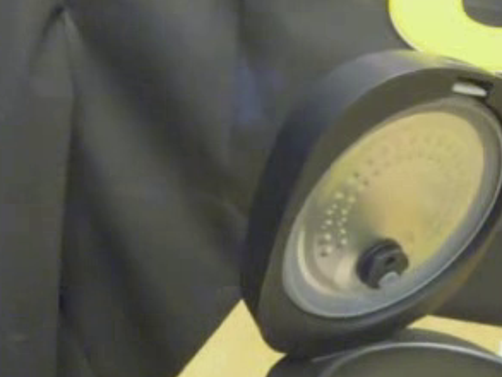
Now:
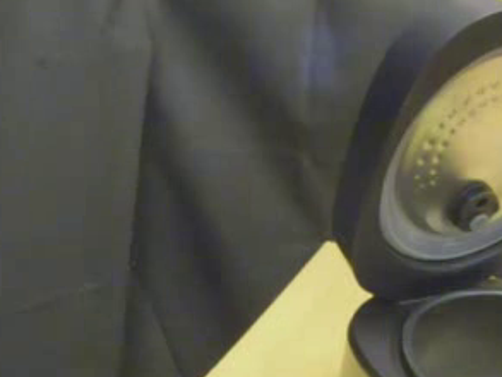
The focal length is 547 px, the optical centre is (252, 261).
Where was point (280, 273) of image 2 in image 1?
[206, 321]
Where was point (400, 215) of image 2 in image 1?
[307, 275]
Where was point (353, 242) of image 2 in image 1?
[260, 303]
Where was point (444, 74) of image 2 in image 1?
[349, 136]
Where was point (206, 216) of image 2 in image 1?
[131, 261]
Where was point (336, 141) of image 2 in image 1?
[257, 184]
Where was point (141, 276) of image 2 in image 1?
[70, 322]
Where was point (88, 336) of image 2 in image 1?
out of view
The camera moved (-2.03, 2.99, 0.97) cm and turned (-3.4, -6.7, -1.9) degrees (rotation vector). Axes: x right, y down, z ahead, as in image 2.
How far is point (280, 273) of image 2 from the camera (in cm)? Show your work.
Match in image 1: (206, 321)
Lens distortion: too large to triangulate
Estimated depth ≈ 107.7 cm
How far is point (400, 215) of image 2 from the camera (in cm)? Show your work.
Match in image 1: (307, 275)
Lens distortion: too large to triangulate
Estimated depth ≈ 40.2 cm
